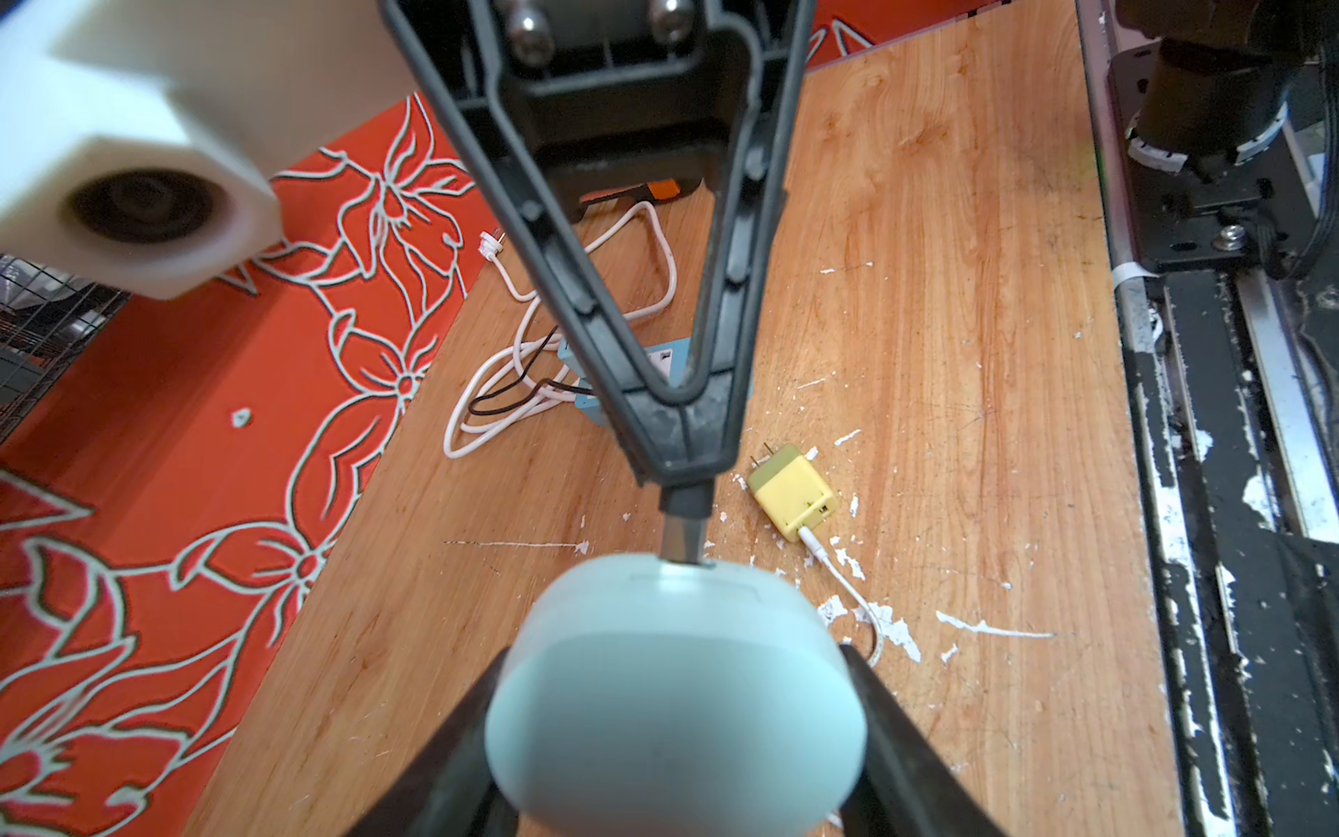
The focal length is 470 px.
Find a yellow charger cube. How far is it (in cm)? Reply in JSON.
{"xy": [788, 486], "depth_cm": 29.8}
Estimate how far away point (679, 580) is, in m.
0.075
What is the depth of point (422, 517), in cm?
49.6
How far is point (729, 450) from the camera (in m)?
0.077
